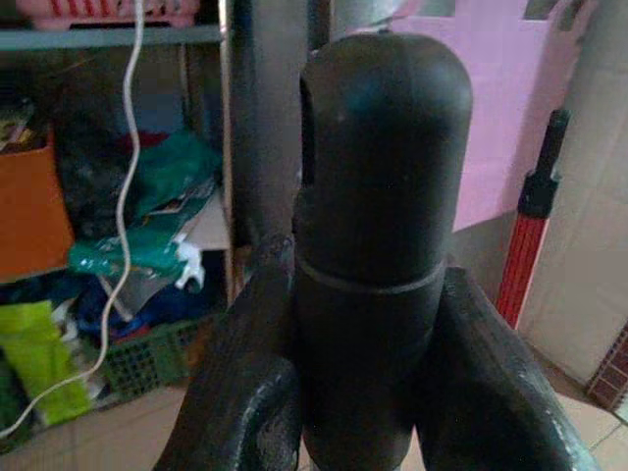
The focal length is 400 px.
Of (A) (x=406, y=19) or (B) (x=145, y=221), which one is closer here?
(A) (x=406, y=19)

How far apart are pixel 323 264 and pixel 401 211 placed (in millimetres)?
14

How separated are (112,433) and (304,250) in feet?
3.413

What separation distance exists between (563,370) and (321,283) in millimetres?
1220

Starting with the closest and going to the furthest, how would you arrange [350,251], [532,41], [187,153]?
[350,251] → [532,41] → [187,153]

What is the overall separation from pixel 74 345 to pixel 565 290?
3.682 feet

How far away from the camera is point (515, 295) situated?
0.321 meters

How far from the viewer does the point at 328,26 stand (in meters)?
0.494

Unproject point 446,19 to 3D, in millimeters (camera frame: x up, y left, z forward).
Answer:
(294, -186, 552)

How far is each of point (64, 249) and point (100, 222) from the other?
0.073m

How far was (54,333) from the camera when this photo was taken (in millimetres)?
753

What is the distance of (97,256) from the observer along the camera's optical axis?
2.248 ft

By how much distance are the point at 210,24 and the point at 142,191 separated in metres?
0.328

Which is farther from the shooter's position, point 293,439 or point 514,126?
point 514,126

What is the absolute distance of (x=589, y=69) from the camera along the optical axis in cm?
83.3

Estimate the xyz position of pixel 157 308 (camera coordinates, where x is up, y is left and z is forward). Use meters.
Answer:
(-0.173, 0.341, 0.861)

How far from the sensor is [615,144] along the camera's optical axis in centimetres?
82.2

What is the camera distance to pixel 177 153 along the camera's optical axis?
864 millimetres

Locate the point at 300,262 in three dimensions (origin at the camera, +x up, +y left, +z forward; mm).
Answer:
(-5, 2, 62)

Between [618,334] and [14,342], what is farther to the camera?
[618,334]

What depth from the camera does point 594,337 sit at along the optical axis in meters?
0.939

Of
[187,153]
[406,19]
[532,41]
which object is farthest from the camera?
[187,153]

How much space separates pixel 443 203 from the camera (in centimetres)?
5.7
